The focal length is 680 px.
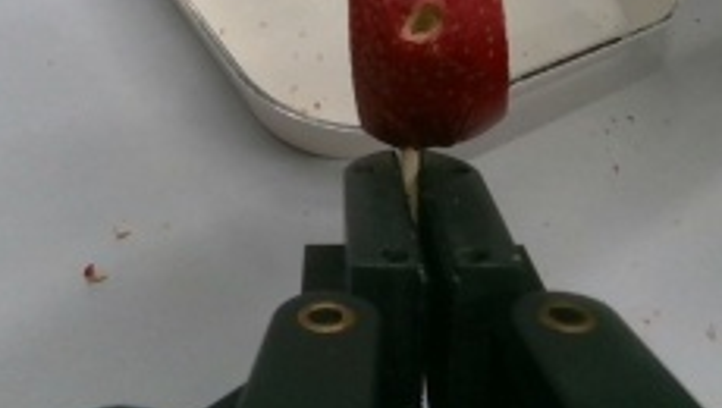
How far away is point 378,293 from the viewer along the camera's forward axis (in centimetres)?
7.6

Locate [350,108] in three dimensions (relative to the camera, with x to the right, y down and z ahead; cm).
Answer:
(-0.3, -2.4, 17.2)

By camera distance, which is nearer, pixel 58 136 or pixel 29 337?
pixel 29 337

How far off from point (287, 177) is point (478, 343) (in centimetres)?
9.2

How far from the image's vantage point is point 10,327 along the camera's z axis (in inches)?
4.96

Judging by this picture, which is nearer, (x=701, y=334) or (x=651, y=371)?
(x=651, y=371)

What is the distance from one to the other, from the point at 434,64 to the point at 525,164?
106 mm

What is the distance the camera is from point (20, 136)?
5.92 inches

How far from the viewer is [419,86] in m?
0.081

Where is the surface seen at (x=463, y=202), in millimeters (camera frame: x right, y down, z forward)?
(13, 0, 87)

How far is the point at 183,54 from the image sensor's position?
0.575 feet

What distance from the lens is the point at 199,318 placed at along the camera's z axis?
5.32 inches

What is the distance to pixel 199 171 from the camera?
155mm

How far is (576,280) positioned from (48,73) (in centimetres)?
13.5

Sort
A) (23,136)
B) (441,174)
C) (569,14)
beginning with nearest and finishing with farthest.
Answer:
(441,174) < (23,136) < (569,14)

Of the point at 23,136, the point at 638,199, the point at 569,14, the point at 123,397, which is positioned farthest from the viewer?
the point at 569,14

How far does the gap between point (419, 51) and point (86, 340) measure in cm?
8.8

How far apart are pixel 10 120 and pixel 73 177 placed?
0.073 feet

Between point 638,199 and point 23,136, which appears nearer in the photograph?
point 23,136

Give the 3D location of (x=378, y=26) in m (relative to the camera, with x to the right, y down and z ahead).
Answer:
(0.002, -0.021, 0.079)

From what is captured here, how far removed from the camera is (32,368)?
0.123 m

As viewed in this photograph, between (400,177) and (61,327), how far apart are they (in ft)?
0.251

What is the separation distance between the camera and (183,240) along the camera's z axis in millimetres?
144
